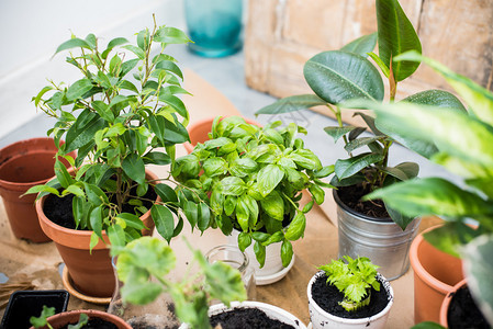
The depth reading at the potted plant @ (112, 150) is 103.5 cm.
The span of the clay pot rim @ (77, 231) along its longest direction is 16.5 cm.
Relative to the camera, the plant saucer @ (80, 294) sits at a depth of 116.6 cm.
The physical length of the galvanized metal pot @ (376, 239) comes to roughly 12.1 cm.
